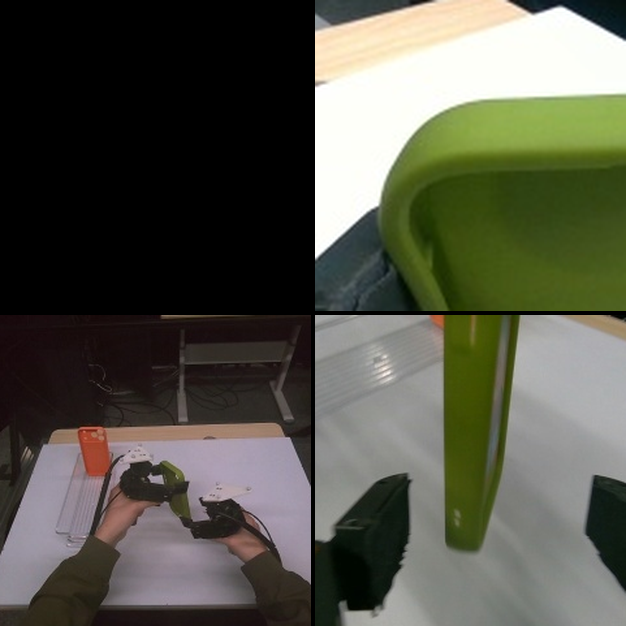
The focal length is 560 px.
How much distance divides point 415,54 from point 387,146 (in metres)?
0.111

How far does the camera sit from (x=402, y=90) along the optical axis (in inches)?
15.92

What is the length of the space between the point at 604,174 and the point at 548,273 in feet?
0.065

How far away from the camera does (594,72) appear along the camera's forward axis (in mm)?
448

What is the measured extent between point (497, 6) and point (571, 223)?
20.17 inches

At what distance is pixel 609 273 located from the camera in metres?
0.081

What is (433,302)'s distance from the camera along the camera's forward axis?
0.081 m

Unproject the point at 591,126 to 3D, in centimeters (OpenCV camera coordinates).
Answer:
(1.5, -0.4, 6.6)

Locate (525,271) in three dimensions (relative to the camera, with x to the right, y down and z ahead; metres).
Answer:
(0.008, 0.018, 0.083)

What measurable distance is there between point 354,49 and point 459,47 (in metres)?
0.083

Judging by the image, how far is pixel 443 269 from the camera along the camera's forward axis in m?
0.084

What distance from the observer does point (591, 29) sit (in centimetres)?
50.7

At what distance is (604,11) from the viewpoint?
137.7cm

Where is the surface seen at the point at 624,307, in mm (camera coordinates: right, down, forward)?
(24, 24, 84)

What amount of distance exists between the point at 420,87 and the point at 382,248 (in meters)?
0.333

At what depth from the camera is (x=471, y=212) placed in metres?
0.079

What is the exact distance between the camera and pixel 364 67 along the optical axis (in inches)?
18.04
